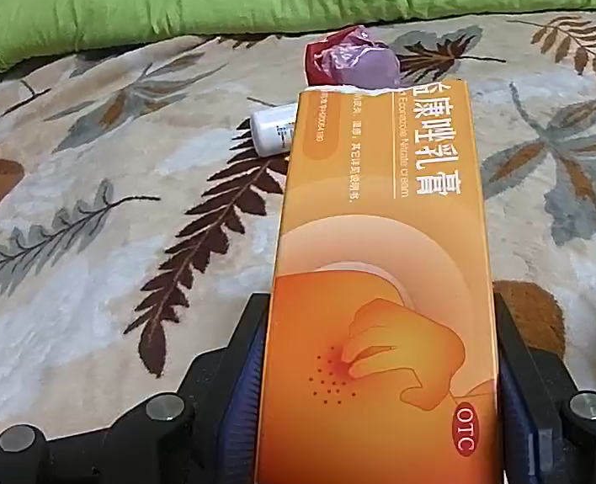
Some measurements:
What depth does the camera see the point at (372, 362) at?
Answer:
9.7 cm.
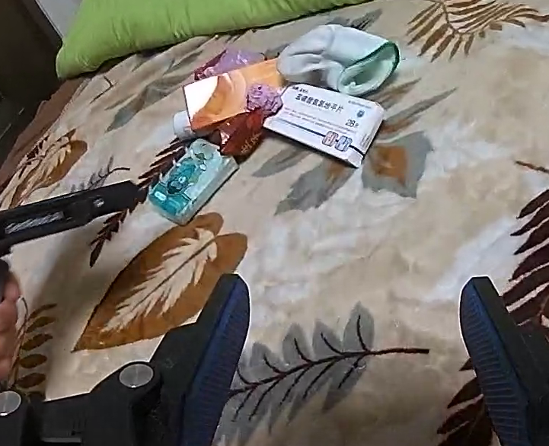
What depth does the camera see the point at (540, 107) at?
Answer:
28.2 cm.
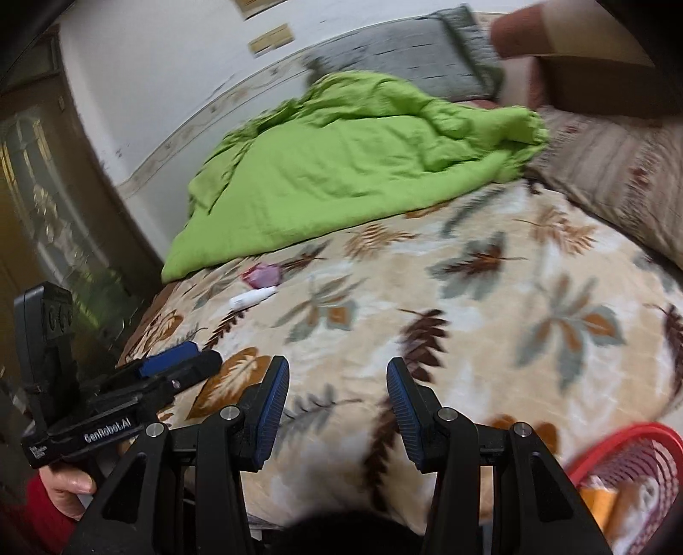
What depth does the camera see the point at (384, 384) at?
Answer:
26.2 cm.
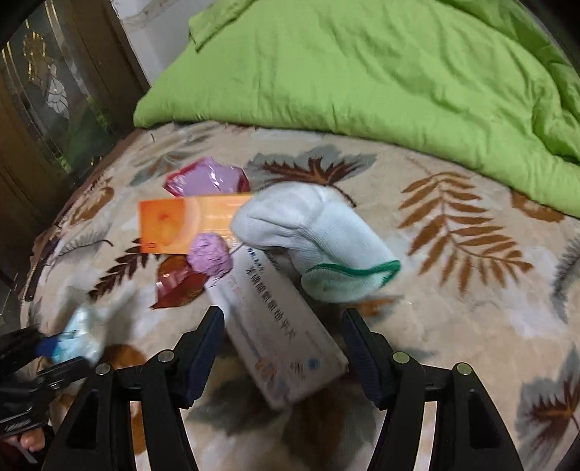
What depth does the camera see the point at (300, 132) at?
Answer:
31.0 cm.
